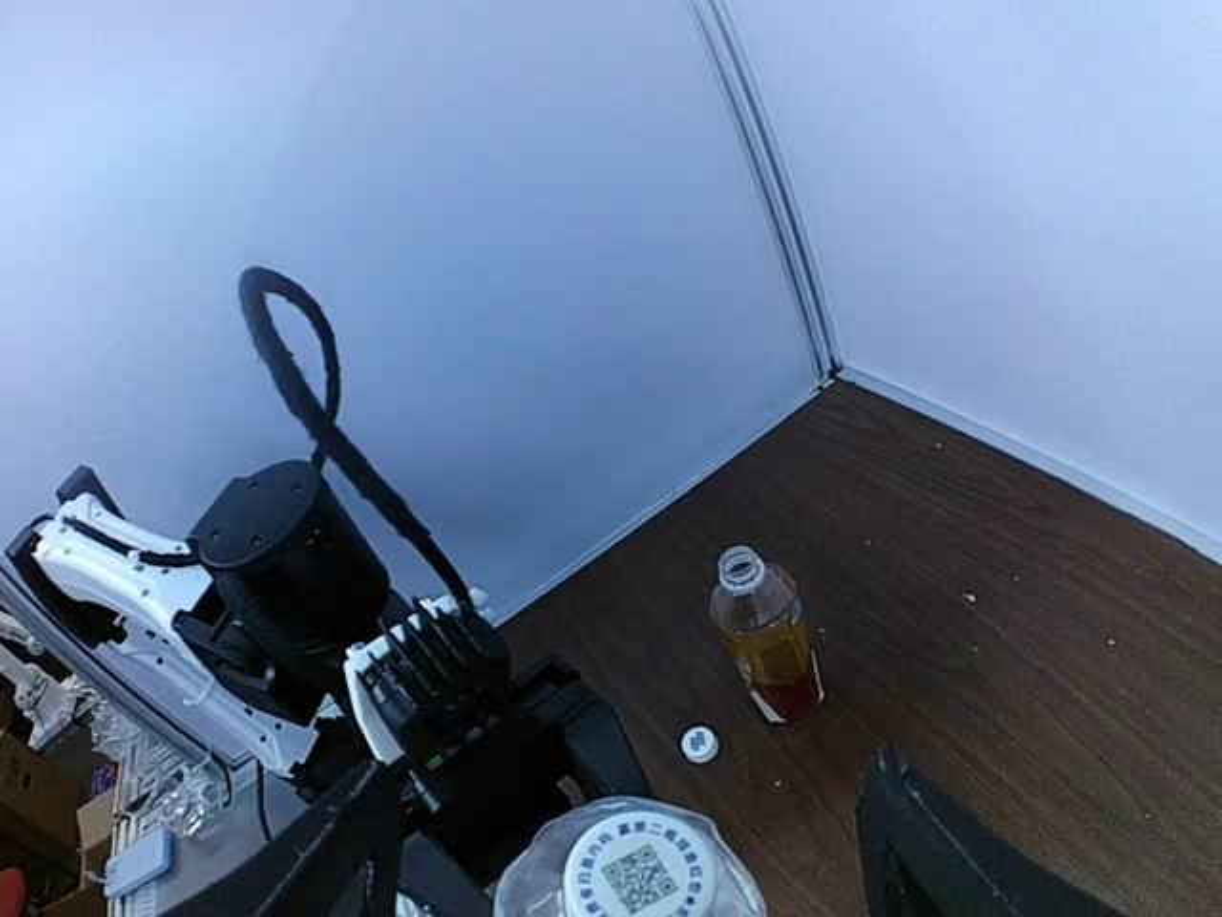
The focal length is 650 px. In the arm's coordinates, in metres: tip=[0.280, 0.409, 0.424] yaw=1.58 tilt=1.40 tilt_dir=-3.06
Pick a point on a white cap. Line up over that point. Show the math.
White cap: pixel (642, 864)
Going straight down, the gripper lands at: (683, 852)
Offset right in the picture ≈ -0.008 m
Offset up in the picture ≈ -0.002 m
Picture right, in the arm's axes = (cos(yaw), sin(yaw)) = (cos(1.58), sin(1.58)) = (-0.009, 1.000)
Picture up, in the arm's axes = (-sin(yaw), cos(yaw)) = (-1.000, -0.009)
Move = offset right × picture right + offset up × picture up = -0.008 × (-0.009, 1.000) + (-0.002) × (-1.000, -0.009) = (0.002, -0.008) m
Target = tip + move = (0.280, 0.409) + (0.002, -0.008) = (0.282, 0.401) m
Distance to move = √(0.002² + (-0.008)²) = 0.008 m
Already lined up (within 0.02 m)? 0.008 < 0.02, so yes
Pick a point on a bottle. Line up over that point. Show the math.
Bottle: pixel (757, 606)
Going straight down, the gripper lands at: (683, 852)
Offset right in the picture ≈ -0.005 m (as if seen from straight overhead; perspective puts the point's pixel right of the landing spot)
Offset up in the picture ≈ 0.251 m
Picture right, in the arm's axes = (cos(yaw), sin(yaw)) = (cos(1.58), sin(1.58)) = (-0.009, 1.000)
Picture up, in the arm's axes = (-sin(yaw), cos(yaw)) = (-1.000, -0.009)
Move = offset right × picture right + offset up × picture up = -0.005 × (-0.009, 1.000) + 0.251 × (-1.000, -0.009) = (-0.251, -0.007) m
Target = tip + move = (0.280, 0.409) + (-0.251, -0.007) = (0.029, 0.402) m
Distance to move = √((-0.251)² + (-0.007)²) = 0.251 m
Already lined up (within 0.02 m)? 0.251 ≥ 0.02, so no
